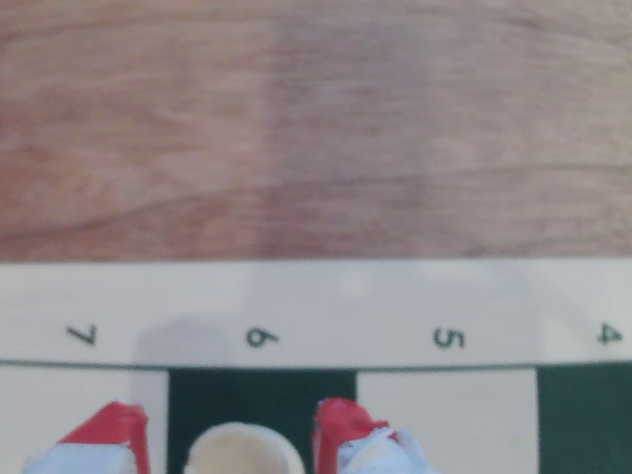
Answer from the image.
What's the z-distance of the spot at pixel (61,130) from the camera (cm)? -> 16.1 centimeters
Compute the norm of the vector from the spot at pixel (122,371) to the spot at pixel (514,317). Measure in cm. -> 8.1 centimeters
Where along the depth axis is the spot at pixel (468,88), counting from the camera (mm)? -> 168 millimeters
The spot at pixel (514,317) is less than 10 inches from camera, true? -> Yes
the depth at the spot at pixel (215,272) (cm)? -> 15.1 centimeters
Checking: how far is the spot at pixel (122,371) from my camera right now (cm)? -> 14.3 centimeters
